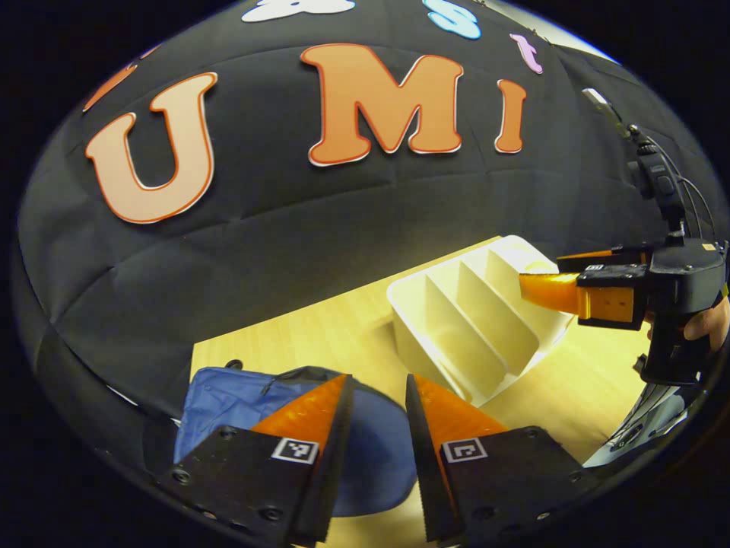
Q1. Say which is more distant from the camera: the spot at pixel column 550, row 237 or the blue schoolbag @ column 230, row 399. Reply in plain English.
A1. Of the pair the spot at pixel column 550, row 237 and the blue schoolbag @ column 230, row 399, the one farther out is the spot at pixel column 550, row 237.

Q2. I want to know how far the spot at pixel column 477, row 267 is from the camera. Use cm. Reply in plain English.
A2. The spot at pixel column 477, row 267 has a depth from the camera of 50.3 centimeters.

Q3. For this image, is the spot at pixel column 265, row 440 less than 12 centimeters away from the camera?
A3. yes

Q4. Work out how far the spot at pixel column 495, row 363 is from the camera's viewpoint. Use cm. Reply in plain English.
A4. The range from the camera to the spot at pixel column 495, row 363 is 31.0 centimeters.

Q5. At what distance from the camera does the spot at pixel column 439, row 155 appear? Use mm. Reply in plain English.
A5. The range from the camera to the spot at pixel column 439, row 155 is 511 millimeters.

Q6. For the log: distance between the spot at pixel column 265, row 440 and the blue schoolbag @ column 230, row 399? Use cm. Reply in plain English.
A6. Measured point to point, the spot at pixel column 265, row 440 and the blue schoolbag @ column 230, row 399 are 37.6 centimeters apart.

